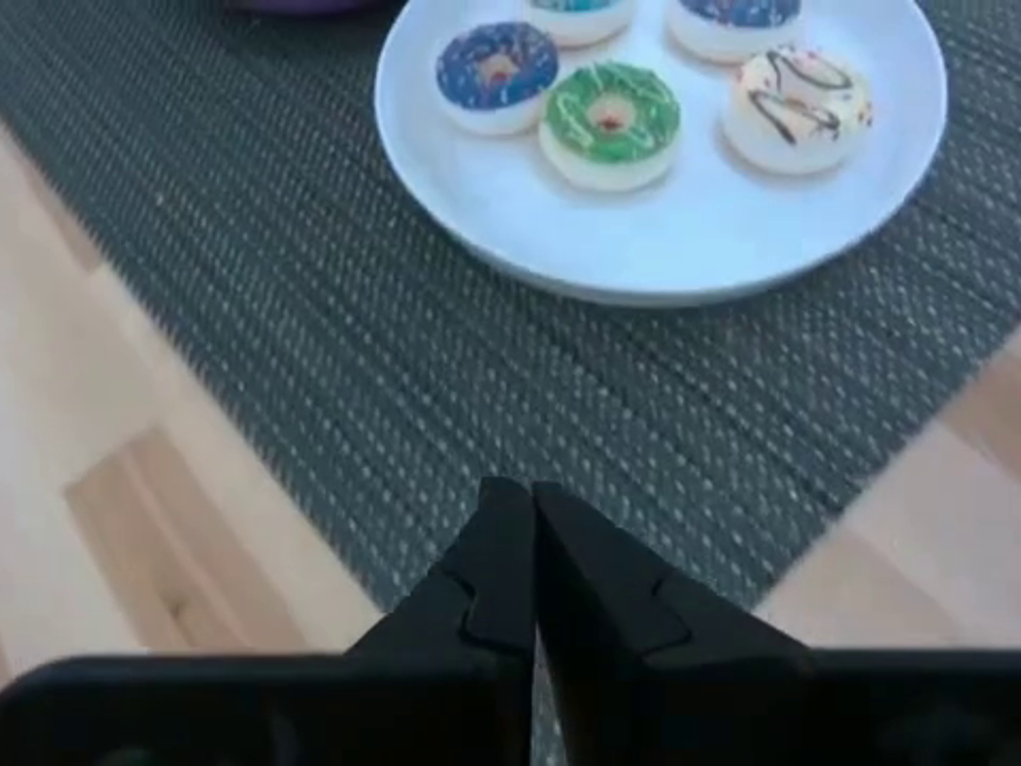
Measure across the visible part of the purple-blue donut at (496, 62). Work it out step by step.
True span ~ 4.4 cm
Opposite edges: (438, 71), (556, 61)
Span in pixels = sqrt((556 - 438)**2 + (71 - 61)**2) = 118 px
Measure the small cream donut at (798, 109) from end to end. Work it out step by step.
True span ~ 4.7 cm
Opposite edges: (731, 90), (867, 135)
Span in pixels = sqrt((867 - 731)**2 + (135 - 90)**2) = 143 px
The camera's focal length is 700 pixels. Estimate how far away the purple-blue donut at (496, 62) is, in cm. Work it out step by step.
Depth = focal length * true span / span in pixels = 700 * 4.4 / 118 = 26.1 cm
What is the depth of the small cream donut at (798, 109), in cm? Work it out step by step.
Depth = focal length * true span / span in pixels = 700 * 4.7 / 143 = 23.0 cm
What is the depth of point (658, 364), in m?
0.22
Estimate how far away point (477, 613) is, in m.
0.07
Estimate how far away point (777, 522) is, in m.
0.20
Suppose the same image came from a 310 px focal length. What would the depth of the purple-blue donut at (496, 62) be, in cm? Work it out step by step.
Depth = focal length * true span / span in pixels = 310 * 4.4 / 118 = 11.6 cm
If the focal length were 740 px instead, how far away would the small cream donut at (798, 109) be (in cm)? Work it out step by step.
Depth = focal length * true span / span in pixels = 740 * 4.7 / 143 = 24.3 cm
